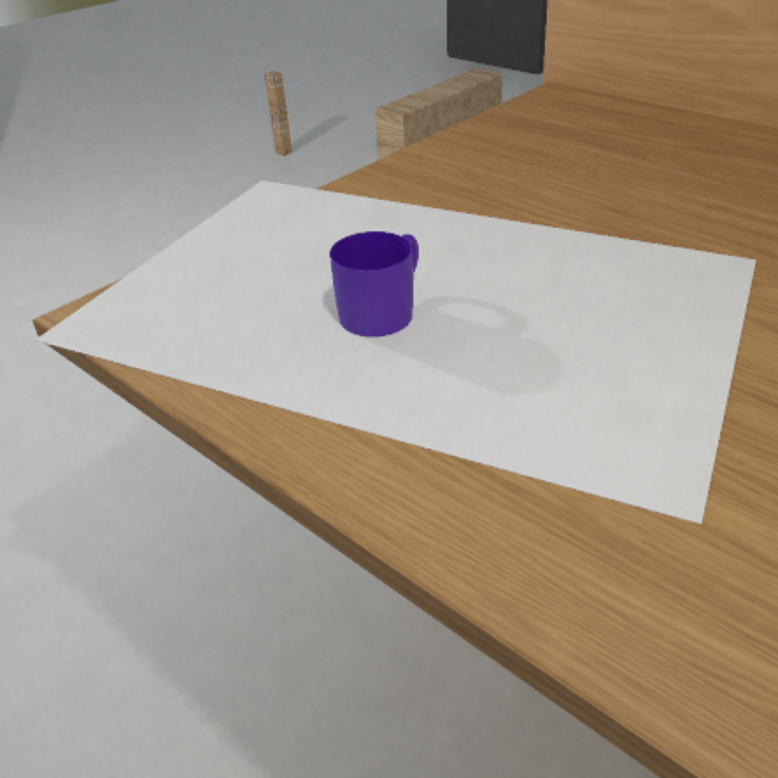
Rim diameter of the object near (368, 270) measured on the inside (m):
0.08 m
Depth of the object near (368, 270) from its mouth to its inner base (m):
0.07 m
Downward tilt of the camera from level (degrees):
38 deg
